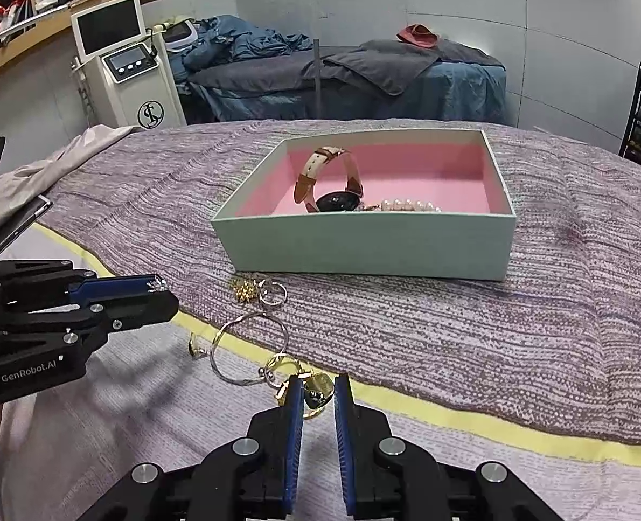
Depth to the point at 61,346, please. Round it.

Approx. 4in

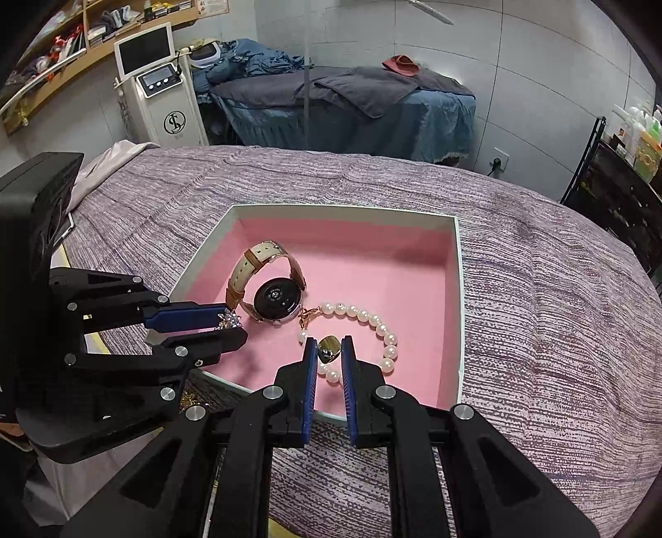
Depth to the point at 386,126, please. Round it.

Approx. 25in

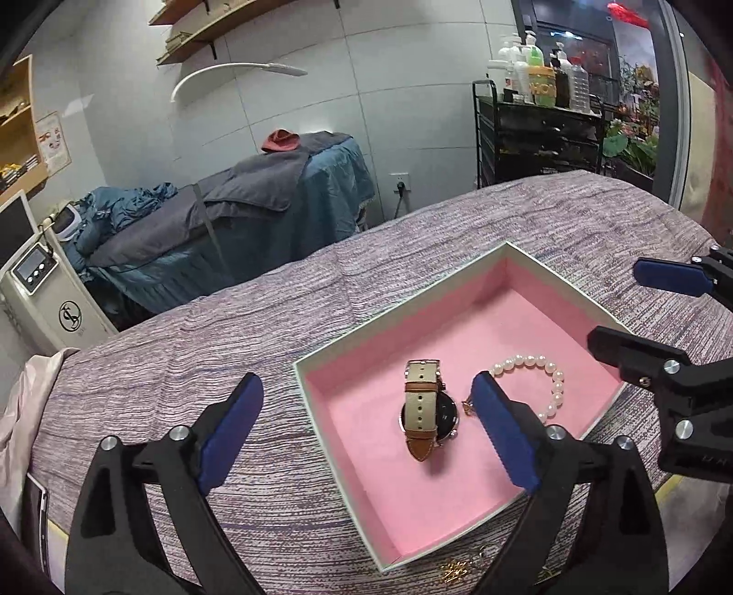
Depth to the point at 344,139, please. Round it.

Approx. 37in

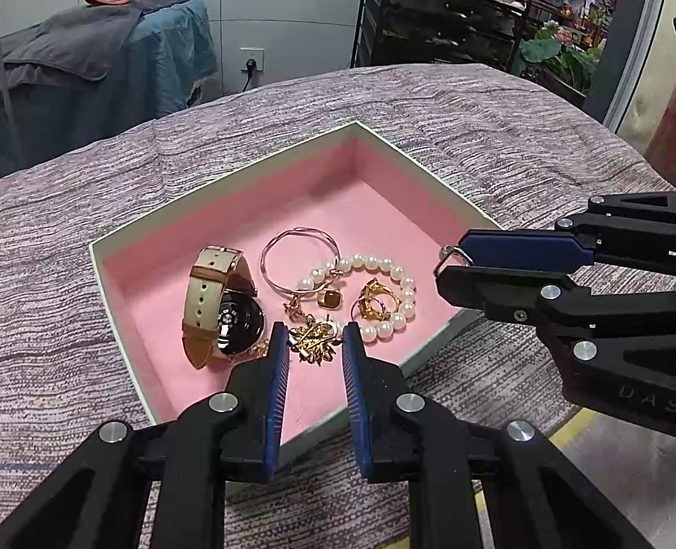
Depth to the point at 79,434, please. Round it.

Approx. 6in

